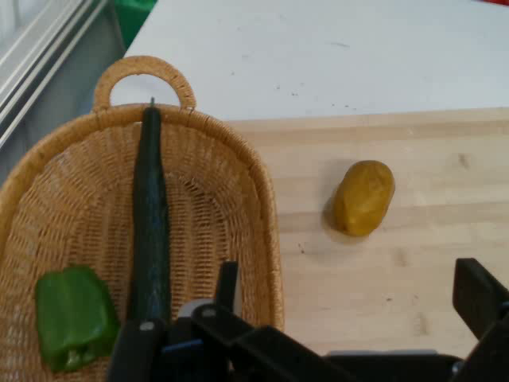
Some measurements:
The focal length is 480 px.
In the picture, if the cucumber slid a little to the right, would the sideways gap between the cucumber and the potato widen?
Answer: no
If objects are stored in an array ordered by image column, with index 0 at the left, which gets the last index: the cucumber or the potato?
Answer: the potato
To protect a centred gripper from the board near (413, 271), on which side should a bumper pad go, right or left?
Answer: right
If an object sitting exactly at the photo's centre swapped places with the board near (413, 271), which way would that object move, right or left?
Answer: right
